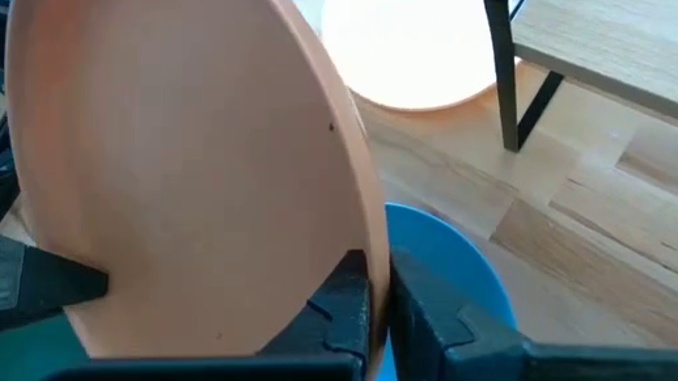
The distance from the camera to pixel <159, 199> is 163 mm.
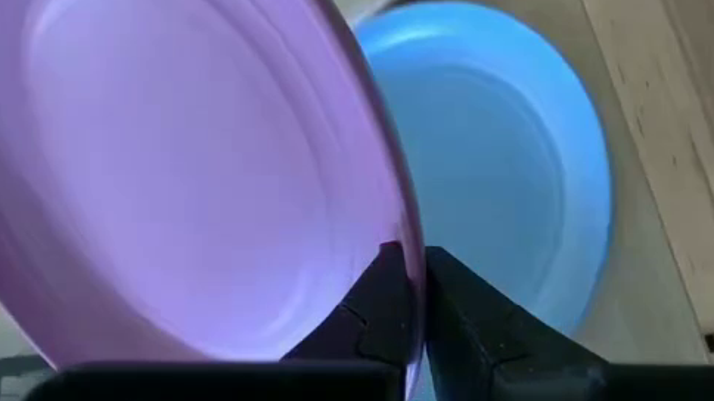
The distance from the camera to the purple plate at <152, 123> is 149 mm.
